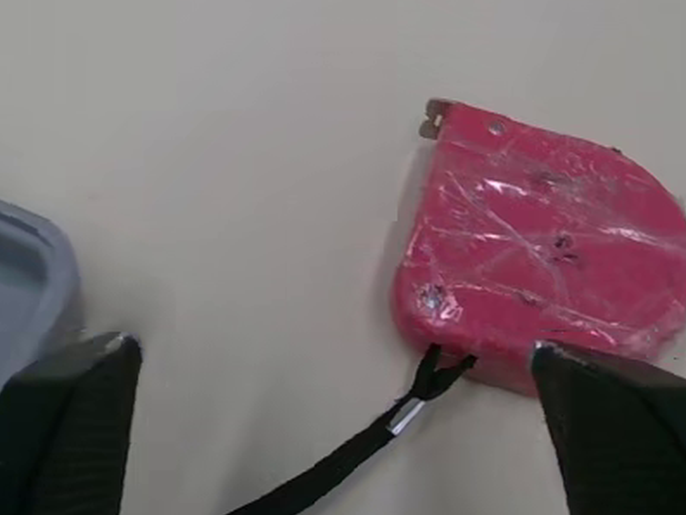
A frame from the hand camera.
Quick one: depth of the pink tape measure at (546, 261) in meters? No need to be exact.
0.14
Let me check the distance from the pink tape measure at (546, 261) to the point at (450, 489). Give it in meters. No need to be exact.
0.05
which is deeper the point at (574, 158) or the point at (450, 489)
point at (574, 158)
